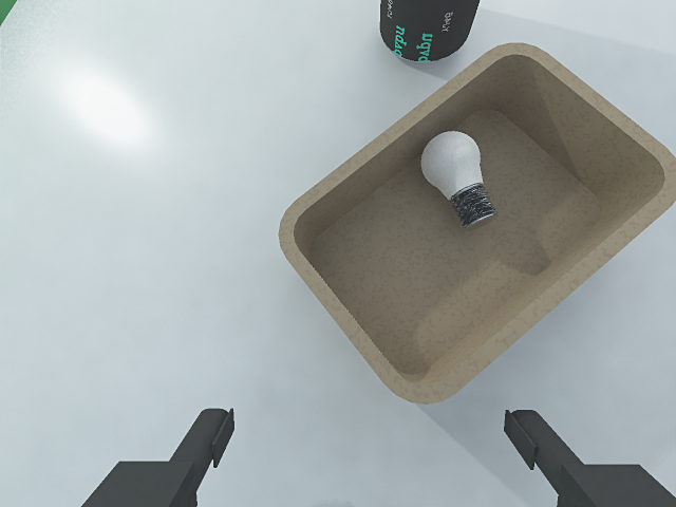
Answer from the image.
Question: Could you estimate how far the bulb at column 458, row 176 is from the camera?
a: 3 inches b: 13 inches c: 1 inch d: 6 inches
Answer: d: 6 inches

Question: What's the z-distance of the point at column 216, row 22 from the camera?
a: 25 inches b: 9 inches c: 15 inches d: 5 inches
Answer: b: 9 inches

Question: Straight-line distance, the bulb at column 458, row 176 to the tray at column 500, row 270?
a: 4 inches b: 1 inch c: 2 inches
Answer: c: 2 inches

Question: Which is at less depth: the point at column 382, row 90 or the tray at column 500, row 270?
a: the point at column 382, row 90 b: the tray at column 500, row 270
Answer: b: the tray at column 500, row 270

